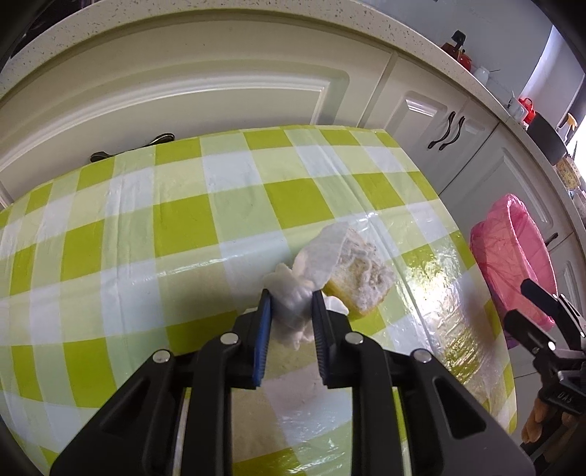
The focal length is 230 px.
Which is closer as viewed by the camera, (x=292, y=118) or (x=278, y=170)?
(x=278, y=170)

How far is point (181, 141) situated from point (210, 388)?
0.270 m

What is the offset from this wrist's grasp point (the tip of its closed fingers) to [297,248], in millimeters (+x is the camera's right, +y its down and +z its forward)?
(5, -28, 63)

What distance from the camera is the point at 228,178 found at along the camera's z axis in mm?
217

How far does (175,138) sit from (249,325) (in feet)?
0.890

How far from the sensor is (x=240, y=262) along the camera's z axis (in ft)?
0.579

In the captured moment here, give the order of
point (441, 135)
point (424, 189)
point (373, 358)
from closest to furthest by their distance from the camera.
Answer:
point (373, 358), point (424, 189), point (441, 135)

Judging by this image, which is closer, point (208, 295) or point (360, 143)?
point (208, 295)

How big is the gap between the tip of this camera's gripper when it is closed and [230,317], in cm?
5.4

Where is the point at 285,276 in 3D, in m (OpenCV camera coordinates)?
(-0.003, 0.018, 0.117)

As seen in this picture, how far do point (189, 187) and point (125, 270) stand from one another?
0.100 metres

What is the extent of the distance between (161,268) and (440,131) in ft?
2.007

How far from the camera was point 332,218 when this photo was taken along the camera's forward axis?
21.9 cm

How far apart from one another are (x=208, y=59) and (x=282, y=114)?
0.136m

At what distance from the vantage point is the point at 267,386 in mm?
134

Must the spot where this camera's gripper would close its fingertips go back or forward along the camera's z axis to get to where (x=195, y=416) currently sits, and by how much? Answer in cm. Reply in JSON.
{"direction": "back", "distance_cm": 9.1}

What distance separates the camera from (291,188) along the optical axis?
0.227 meters

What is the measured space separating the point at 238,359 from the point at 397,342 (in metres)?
0.156

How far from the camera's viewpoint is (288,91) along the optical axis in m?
0.252

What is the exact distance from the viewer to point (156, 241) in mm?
167

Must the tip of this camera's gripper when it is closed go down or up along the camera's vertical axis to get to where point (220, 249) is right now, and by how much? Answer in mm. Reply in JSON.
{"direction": "up", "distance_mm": 28}

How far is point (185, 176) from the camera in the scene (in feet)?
0.681

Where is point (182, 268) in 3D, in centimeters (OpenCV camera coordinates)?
(-8.6, 2.1, 16.2)

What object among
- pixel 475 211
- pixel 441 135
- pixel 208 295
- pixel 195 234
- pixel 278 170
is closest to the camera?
pixel 208 295

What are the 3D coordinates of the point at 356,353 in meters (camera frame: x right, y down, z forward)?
(0.022, 0.039, 0.069)

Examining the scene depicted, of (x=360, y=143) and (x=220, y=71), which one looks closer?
(x=220, y=71)

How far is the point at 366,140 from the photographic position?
12.47 inches
